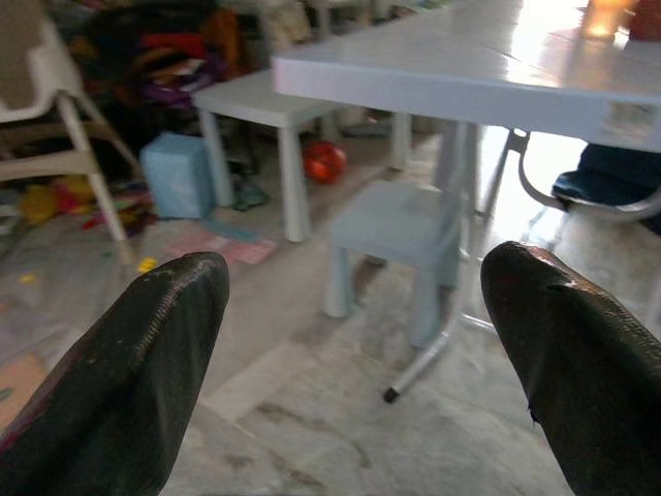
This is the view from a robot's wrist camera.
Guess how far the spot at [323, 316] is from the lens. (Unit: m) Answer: Roughly 1.208 metres
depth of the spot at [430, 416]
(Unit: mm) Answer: Roughly 946 millimetres
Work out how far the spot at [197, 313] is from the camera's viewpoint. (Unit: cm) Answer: Roughly 8.2 centimetres
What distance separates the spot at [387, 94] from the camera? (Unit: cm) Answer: Roughly 46.8 centimetres
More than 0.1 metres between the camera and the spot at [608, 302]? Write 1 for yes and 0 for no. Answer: 0
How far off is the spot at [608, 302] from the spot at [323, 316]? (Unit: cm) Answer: Roughly 115.7 centimetres
